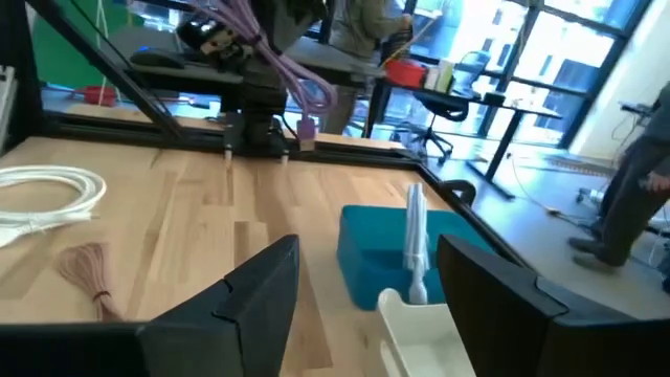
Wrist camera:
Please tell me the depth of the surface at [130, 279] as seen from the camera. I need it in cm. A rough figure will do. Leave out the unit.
35

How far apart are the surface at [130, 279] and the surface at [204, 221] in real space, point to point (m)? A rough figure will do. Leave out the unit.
0.13

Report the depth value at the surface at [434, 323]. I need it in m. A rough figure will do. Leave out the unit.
0.34

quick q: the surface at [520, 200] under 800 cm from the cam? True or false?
True

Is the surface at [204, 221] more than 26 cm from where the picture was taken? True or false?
True

